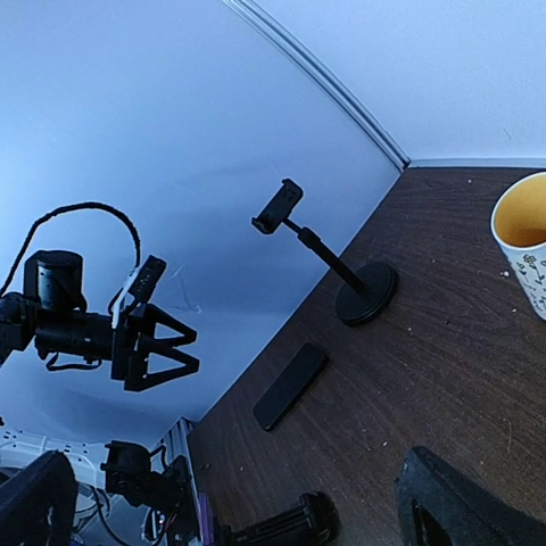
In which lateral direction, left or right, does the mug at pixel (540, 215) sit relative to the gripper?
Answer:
right
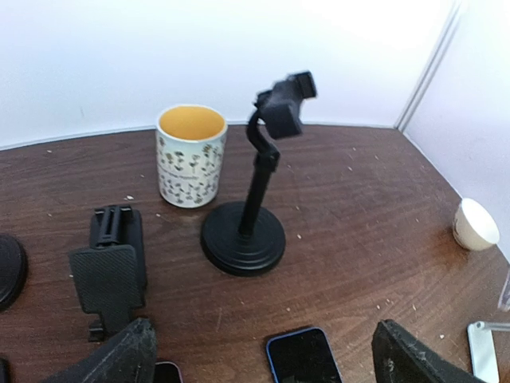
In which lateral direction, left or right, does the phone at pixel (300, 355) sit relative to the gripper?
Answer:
right
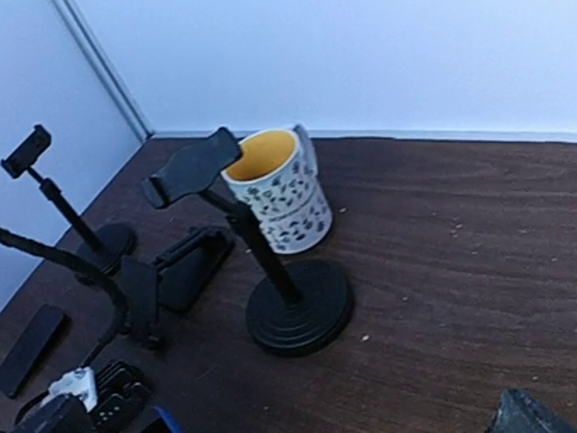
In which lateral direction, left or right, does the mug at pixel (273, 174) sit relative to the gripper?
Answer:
left
